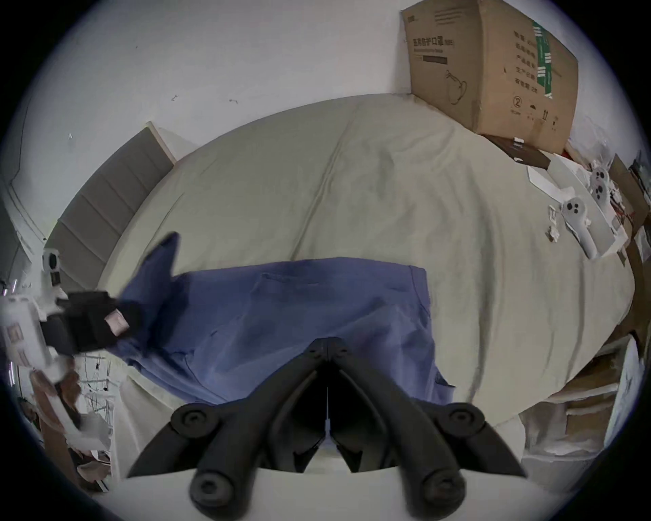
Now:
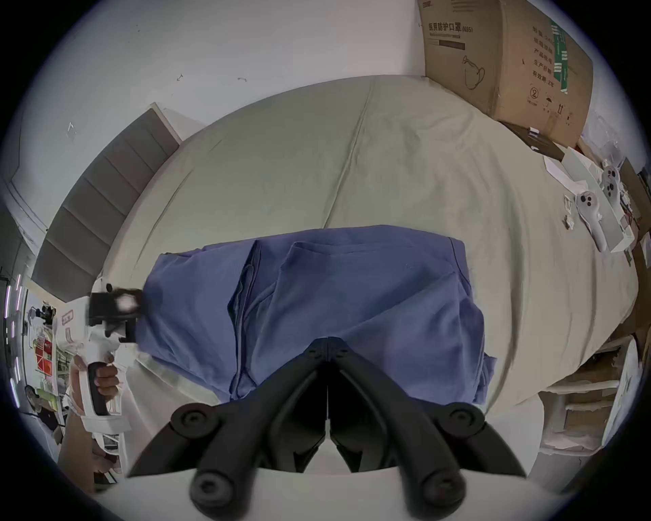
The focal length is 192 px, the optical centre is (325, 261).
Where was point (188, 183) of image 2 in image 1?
[178, 206]
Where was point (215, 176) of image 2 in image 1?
[202, 201]
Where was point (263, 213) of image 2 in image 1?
[241, 241]
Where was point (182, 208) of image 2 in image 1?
[171, 231]
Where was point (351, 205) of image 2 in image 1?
[319, 234]
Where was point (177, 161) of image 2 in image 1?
[170, 182]
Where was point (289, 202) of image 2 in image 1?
[264, 231]
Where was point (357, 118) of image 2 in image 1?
[337, 143]
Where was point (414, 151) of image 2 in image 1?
[388, 176]
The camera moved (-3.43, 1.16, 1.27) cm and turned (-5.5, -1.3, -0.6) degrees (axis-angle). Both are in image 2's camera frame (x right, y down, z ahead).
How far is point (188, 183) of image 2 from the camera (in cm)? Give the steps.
In image 1: (178, 206)
Lens distortion: too large to triangulate
Depth ≈ 41.7 cm
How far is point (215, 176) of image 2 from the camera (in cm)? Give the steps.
In image 1: (202, 201)
Lens distortion: too large to triangulate
Depth ≈ 38.1 cm
